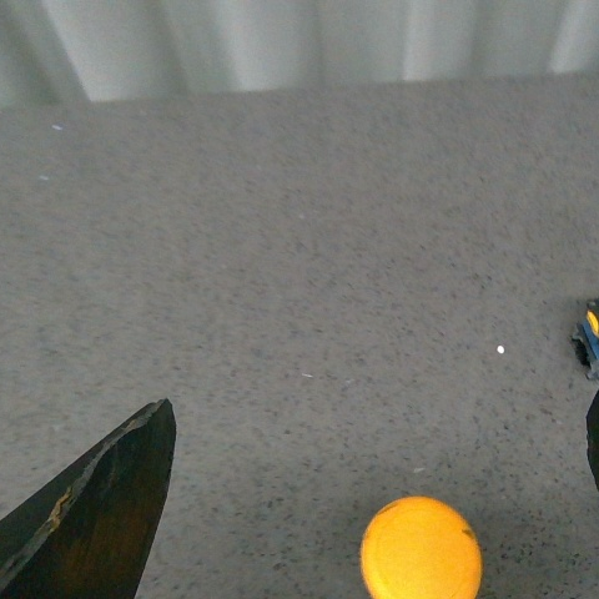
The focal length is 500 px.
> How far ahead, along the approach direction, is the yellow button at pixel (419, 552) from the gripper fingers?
20 millimetres
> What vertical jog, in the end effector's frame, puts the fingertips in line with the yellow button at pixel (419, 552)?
76 millimetres down
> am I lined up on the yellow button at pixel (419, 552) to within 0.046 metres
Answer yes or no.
no
